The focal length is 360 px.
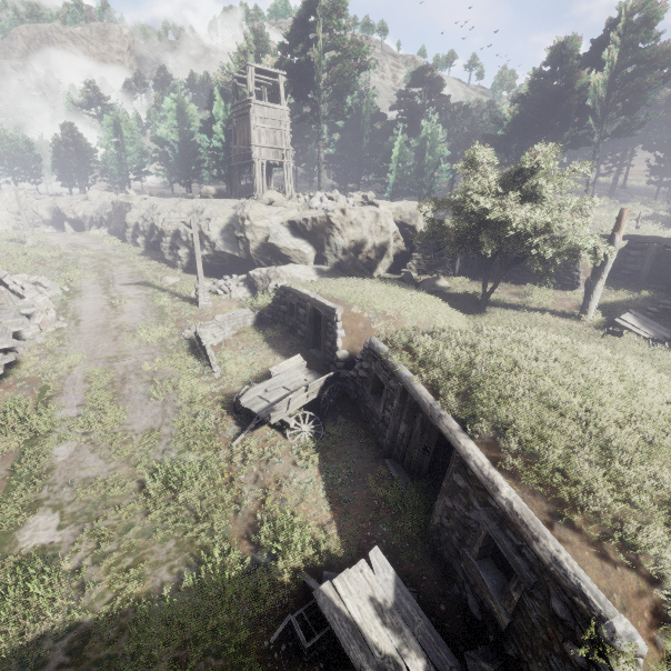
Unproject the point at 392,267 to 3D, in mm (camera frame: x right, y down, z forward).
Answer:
(3977, -4736, 24610)

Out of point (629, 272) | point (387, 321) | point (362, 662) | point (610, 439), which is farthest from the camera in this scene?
point (629, 272)

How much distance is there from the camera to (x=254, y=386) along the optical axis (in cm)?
1167

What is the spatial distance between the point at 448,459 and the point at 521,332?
4.83 m

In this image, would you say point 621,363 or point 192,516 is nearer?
point 192,516

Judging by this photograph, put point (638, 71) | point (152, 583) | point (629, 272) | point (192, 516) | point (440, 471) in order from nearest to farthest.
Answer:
point (152, 583) → point (192, 516) → point (440, 471) → point (629, 272) → point (638, 71)

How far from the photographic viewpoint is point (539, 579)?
537 cm

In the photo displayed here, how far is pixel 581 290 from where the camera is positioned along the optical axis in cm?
1853

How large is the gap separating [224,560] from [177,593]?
98 centimetres

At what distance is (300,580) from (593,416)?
6.82m

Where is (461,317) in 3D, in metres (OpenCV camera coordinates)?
(5.75, -0.84, 16.17)

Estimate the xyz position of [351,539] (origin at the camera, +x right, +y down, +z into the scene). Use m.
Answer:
(0.37, 4.68, 8.16)

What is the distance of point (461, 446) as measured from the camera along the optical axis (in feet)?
23.2

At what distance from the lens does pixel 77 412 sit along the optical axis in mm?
10552

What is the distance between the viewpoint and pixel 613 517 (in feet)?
17.6

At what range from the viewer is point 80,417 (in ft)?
35.4

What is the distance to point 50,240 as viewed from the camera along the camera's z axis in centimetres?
3391

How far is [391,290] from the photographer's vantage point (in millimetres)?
16053

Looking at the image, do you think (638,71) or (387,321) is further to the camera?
(638,71)

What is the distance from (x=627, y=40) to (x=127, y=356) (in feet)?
118

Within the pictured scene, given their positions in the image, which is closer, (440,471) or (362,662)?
(362,662)

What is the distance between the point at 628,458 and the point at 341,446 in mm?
6828

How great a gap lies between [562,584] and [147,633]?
270 inches
